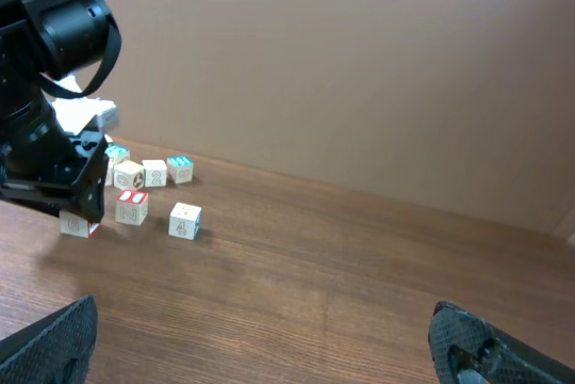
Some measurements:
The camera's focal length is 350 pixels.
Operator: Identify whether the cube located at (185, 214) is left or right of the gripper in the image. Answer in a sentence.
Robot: To reach the cube located at (185, 214), the hand has to go left.
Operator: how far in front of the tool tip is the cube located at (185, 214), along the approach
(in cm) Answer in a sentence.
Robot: Depth-wise, along the approach, the cube located at (185, 214) lies in front of the fingers by 27.8 centimetres.
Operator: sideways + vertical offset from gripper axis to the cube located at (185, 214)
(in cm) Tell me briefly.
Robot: Move 9.2 centimetres to the left and 11.9 centimetres down.
